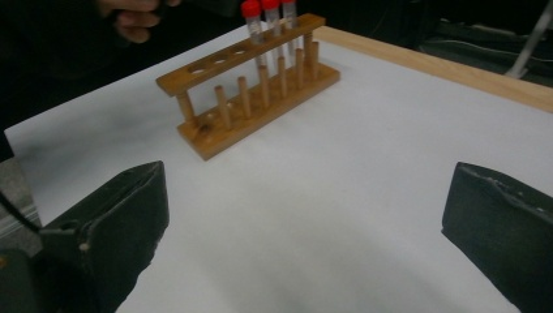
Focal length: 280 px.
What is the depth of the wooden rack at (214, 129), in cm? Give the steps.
Physical span ~ 19.3 cm
Edges: (184, 117), (317, 58)
Span in pixels = sqrt((317 - 184)**2 + (117 - 58)**2) = 145 px
Depth = focal length * physical span / span in pixels = 280 * 19.3 / 145 = 37.3 cm
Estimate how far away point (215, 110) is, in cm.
37.6
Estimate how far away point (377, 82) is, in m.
0.418
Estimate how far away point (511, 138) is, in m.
0.315
